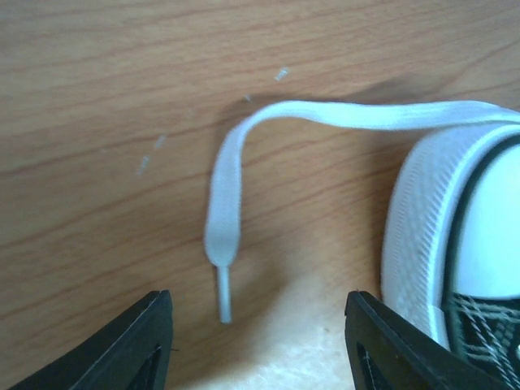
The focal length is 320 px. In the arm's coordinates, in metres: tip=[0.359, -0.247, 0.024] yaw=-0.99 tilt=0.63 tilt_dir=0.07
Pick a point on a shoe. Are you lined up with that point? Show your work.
Shoe: at (450, 268)
Spot straight below the gripper: (246, 301)
Gap right in the picture ~ 0.057 m
Gap up in the picture ~ 0.012 m
Picture right, in the arm's axes = (cos(yaw), sin(yaw)) = (cos(-0.99), sin(-0.99)) = (0.549, -0.836)
Picture up, in the arm's axes = (-sin(yaw), cos(yaw)) = (0.836, 0.549)
Move = gap right * picture right + gap up * picture up = 0.057 * (0.549, -0.836) + 0.012 * (0.836, 0.549) = (0.041, -0.041) m
New position = tip + move = (0.359, -0.247) + (0.041, -0.041) = (0.400, -0.288) m
Length of the move = sqrt(0.041**2 + (-0.041)**2) = 0.058 m
Lined up (within 0.02 m)? 0.058 >= 0.02, so no
